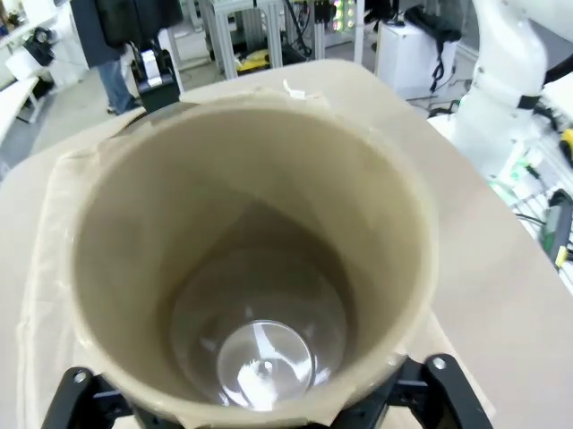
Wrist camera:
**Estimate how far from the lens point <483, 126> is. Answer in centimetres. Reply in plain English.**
The camera is separated from point <483, 126> by 42.7cm.

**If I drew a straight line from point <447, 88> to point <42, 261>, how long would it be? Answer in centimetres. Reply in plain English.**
Taking depth into account, point <447, 88> and point <42, 261> are 246.0cm apart.

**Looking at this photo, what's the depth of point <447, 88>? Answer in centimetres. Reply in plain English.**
From the viewpoint of this photo, point <447, 88> is 198.7cm away.

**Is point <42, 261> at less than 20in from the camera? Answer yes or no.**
Yes.

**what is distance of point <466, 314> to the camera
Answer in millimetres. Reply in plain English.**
Looking through the camera, point <466, 314> is about 218mm away.

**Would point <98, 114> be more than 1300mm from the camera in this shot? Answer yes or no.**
Yes.

